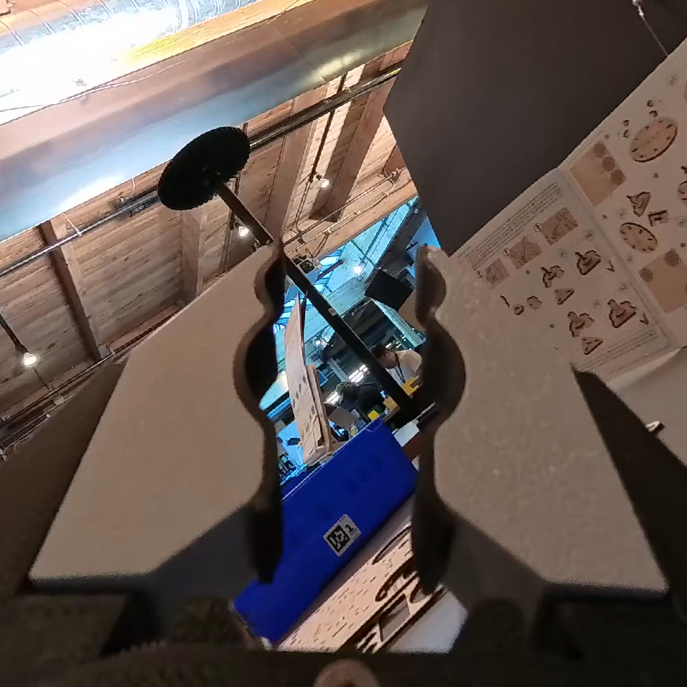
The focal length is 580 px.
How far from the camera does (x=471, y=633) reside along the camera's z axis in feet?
0.200

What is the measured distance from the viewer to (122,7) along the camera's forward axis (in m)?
2.266

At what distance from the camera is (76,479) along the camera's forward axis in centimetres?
7.6

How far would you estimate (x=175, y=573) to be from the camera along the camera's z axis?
6.7 cm

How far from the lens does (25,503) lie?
73 millimetres

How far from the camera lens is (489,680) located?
0.053 m
